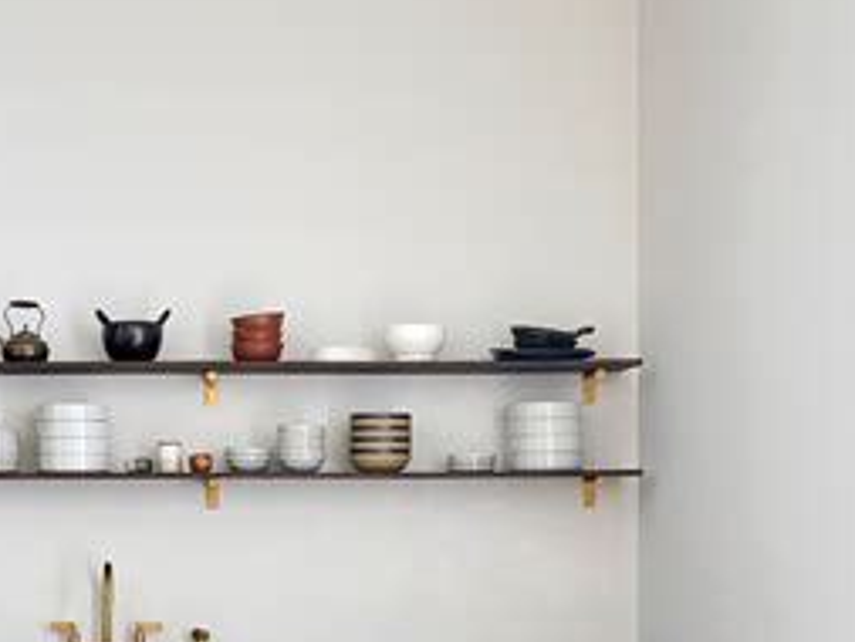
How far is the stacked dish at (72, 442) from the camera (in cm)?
498.8
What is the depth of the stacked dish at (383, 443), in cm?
497.3
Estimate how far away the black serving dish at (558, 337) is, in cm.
495.3
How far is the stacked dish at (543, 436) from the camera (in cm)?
498.4
